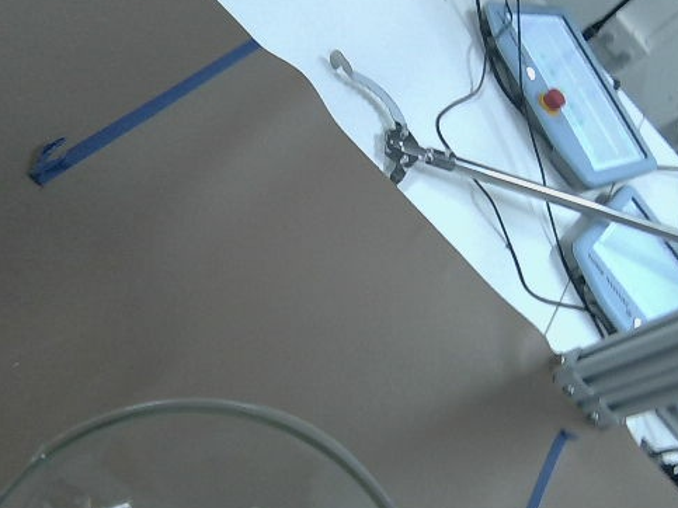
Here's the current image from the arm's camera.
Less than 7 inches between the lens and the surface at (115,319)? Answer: No
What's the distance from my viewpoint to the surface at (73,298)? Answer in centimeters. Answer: 37.1 centimeters
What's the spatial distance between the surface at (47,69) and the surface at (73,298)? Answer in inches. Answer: 6.1 inches
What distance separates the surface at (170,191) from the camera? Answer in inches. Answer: 17.0 inches
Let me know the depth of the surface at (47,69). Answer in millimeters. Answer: 427 millimeters
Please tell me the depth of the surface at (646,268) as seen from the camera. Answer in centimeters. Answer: 84.3 centimeters
